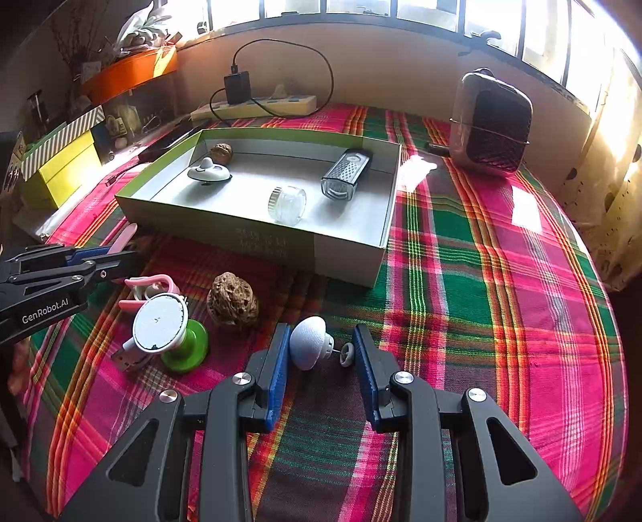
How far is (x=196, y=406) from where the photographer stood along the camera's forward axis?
6.5 cm

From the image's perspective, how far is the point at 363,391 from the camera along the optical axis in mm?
87

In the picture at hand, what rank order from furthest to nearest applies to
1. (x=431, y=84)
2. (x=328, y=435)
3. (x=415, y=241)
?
(x=431, y=84)
(x=415, y=241)
(x=328, y=435)

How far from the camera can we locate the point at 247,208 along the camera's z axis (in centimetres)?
19.6

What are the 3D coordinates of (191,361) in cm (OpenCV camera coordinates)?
(-6.9, 5.0, 11.3)

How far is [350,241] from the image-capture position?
0.126m

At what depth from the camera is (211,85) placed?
17.55 inches

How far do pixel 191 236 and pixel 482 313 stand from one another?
8.46 inches

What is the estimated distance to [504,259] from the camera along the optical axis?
16.4 cm

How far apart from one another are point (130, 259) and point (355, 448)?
18.9 centimetres

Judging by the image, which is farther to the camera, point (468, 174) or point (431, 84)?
point (431, 84)

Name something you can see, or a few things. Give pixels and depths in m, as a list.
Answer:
- rough brown nut (232, 299): 0.113 m
- heater (489, 124): 0.203 m
- white mushroom-shaped knob (306, 341): 0.104 m

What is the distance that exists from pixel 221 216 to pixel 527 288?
23.2cm

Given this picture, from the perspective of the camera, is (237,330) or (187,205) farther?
(187,205)

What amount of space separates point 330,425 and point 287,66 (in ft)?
1.964

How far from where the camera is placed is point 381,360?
90 millimetres

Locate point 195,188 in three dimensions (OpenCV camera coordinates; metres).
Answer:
(-0.128, -0.082, 0.221)

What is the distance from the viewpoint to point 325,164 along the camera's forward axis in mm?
240
